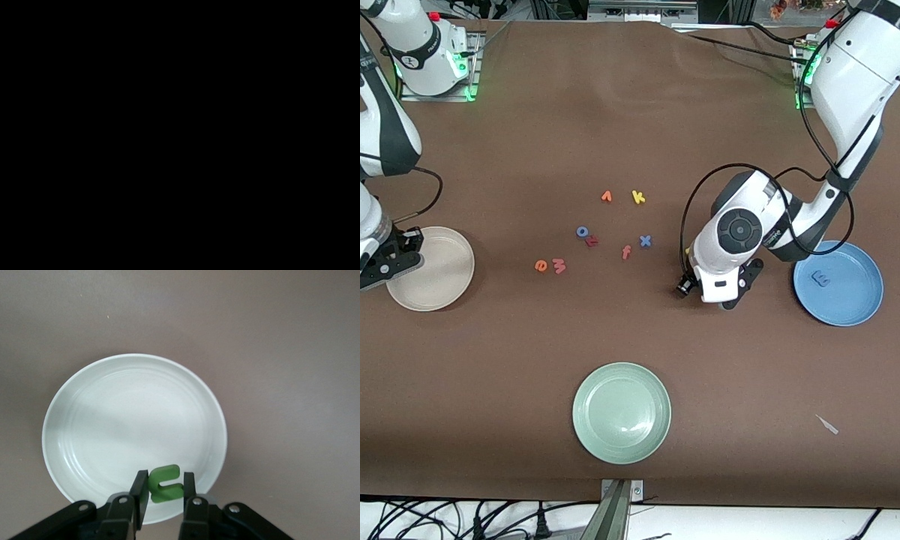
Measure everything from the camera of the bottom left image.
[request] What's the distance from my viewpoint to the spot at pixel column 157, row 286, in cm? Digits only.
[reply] 23.2
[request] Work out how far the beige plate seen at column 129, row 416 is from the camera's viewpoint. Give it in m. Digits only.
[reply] 0.249
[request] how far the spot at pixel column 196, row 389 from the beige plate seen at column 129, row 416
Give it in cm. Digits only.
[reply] 8.2
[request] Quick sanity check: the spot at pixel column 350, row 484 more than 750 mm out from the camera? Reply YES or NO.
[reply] NO
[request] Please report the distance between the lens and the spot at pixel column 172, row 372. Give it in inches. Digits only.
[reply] 9.2
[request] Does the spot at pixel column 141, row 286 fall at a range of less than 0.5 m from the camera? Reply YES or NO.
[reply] YES
